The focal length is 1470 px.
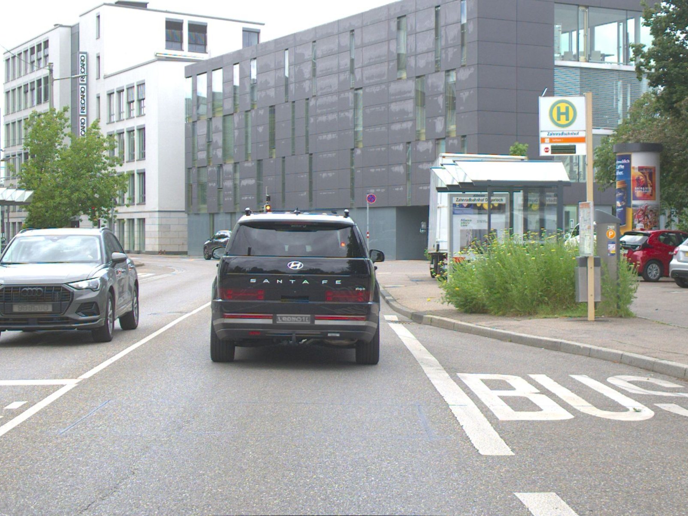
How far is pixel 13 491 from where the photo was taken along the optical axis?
27.8ft

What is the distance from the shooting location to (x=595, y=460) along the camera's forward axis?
970 cm

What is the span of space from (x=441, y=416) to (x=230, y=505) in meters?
4.26

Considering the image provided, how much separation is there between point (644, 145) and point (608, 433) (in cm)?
3773

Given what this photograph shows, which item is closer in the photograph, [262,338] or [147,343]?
[262,338]

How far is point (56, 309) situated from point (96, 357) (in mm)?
2693

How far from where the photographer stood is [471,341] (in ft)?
69.2

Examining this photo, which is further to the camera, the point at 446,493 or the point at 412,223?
the point at 412,223

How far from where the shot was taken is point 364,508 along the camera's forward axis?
801cm

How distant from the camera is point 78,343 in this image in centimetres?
1991

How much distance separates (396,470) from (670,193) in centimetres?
4013

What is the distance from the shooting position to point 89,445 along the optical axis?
1027 centimetres

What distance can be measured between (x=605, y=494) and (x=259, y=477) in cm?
205

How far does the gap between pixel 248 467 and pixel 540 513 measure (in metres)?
2.11

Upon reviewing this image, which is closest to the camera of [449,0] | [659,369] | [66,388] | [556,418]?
[556,418]

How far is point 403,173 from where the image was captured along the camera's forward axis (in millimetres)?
76406

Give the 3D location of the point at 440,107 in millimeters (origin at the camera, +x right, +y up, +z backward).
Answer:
(4722, 7359, -72580)

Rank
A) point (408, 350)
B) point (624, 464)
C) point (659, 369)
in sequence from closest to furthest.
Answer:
point (624, 464), point (659, 369), point (408, 350)

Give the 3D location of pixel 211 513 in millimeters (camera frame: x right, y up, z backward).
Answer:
(-702, -1340, -7778)

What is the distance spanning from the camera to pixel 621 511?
7976 millimetres

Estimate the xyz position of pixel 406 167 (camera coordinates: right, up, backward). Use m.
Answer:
(3.19, 4.63, -75.91)

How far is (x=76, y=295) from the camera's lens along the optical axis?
20020mm
